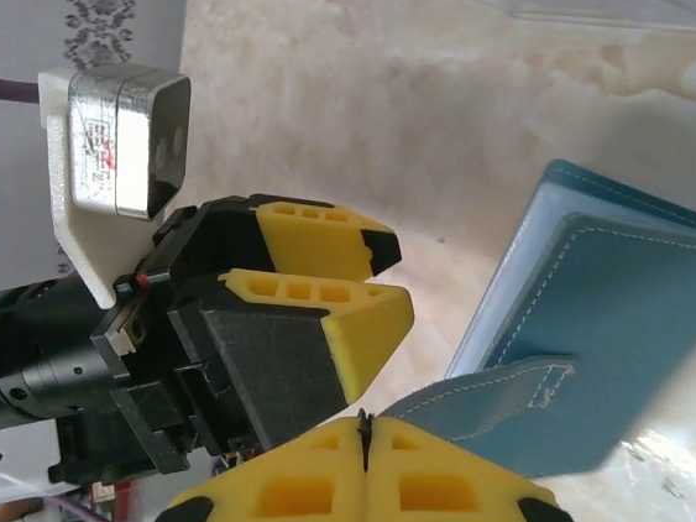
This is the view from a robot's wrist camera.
- Depth of point [287, 329] from the viewer?
- About 14.6cm from the camera.
- What's the distance from my viewpoint to point [458, 228]?
- Maybe 26.3cm.
- Say the depth of point [670, 390].
- 18.4cm.
- What's the depth to point [129, 385]?
- The camera is 15.5cm from point [129, 385].
- I want to know how far point [328, 37] is from the camera.
- Depth: 34.7cm.
- Give the depth of point [537, 444] relative to the camera.
- The camera is 17.3cm from point [537, 444].
